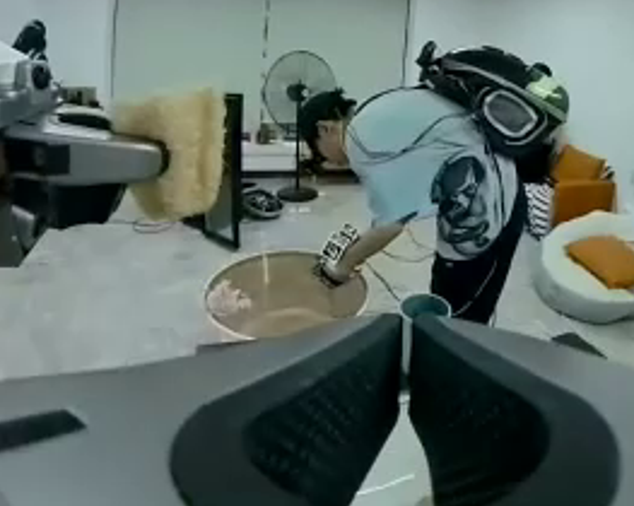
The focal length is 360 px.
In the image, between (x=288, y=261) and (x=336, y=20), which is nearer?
(x=288, y=261)

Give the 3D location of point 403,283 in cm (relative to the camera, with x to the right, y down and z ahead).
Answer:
(53.9, 20.4, 233.0)

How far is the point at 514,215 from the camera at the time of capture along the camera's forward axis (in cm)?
92.1

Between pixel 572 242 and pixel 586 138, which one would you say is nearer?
pixel 572 242

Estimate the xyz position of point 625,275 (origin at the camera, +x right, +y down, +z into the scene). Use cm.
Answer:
(162.6, 23.9, 157.6)

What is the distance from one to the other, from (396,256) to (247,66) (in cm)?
290.3

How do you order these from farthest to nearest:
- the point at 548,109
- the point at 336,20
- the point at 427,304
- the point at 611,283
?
the point at 336,20 → the point at 611,283 → the point at 548,109 → the point at 427,304

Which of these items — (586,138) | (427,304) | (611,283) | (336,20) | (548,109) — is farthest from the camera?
(336,20)

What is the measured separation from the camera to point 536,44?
290.7 centimetres

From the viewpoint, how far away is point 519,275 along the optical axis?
230.5 cm

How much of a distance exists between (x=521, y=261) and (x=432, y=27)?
316.1cm

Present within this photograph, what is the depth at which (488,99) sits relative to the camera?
2.645ft

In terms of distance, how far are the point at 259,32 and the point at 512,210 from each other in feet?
12.925

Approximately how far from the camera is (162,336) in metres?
1.911

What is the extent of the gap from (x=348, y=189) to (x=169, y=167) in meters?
3.834

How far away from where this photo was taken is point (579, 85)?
98.85 inches

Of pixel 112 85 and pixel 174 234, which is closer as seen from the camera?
pixel 174 234

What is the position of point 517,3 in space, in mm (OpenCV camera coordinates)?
(2206, -2782, 3029)

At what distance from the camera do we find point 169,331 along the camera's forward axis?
1947 mm

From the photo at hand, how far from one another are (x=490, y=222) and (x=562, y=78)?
9.920 feet

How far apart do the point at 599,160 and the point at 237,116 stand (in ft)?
9.807

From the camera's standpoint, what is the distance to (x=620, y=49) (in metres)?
1.973

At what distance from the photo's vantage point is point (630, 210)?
2.011 m
